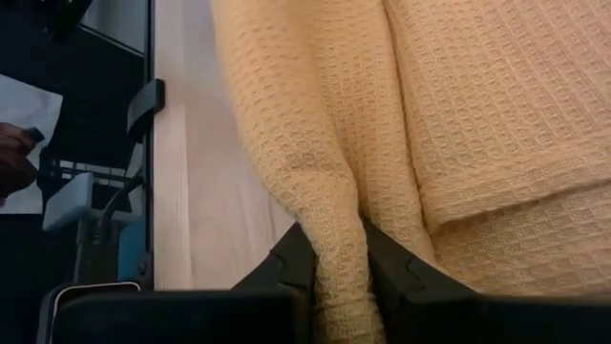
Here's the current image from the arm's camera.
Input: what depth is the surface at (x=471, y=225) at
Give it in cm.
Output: 9.6
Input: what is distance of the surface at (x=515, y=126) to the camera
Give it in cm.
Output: 9.3
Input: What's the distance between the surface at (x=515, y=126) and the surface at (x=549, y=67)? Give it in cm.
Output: 2.0
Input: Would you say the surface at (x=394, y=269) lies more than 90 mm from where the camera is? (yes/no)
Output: no
